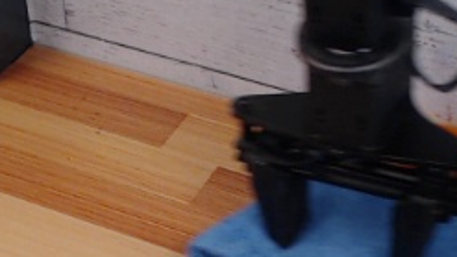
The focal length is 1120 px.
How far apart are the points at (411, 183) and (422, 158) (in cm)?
1.9
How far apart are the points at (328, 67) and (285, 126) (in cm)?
5.2
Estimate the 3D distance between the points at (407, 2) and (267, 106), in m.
0.09
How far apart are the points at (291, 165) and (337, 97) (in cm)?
5.2
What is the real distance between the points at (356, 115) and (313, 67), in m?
0.03
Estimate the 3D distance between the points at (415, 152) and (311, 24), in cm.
6.5
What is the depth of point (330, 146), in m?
0.44
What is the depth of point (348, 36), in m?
0.40
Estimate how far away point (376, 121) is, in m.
0.42
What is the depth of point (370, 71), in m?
0.40
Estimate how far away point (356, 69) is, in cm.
40.1
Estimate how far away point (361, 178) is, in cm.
45.4
